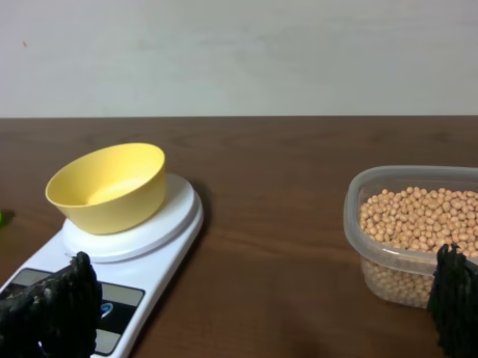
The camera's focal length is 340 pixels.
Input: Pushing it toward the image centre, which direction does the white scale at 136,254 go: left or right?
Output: Right
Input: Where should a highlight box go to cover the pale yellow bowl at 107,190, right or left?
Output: Left
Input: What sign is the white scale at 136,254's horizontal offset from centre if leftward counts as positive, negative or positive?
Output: Positive
